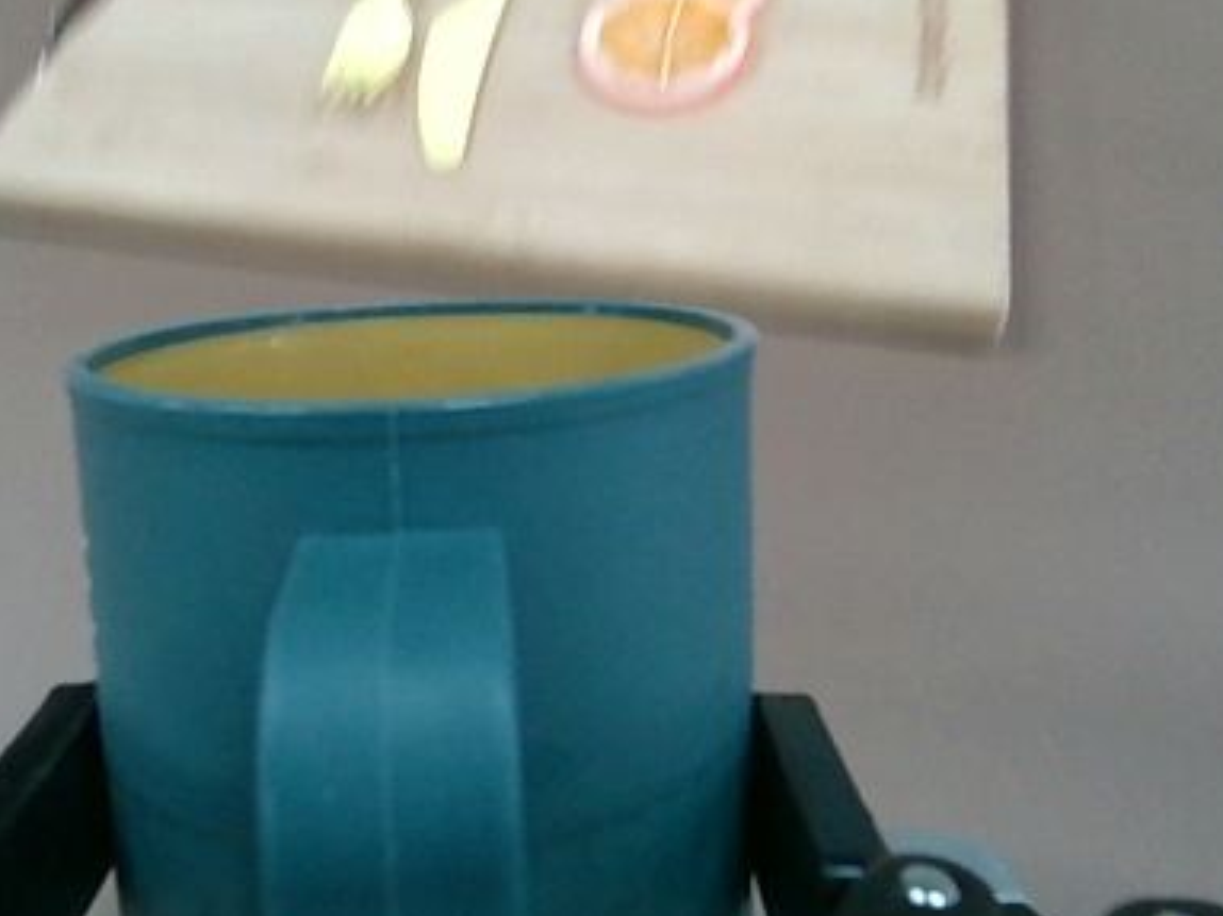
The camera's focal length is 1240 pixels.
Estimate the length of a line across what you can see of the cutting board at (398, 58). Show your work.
Actual span ≈ 32.5 cm
Opposite edges: (68, 38), (1005, 96)
Apparent span = sqrt((1005 - 68)^2 + (96 - 38)^2) = 939 px
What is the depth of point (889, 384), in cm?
33.7
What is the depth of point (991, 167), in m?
0.365
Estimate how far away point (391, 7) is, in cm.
43.3
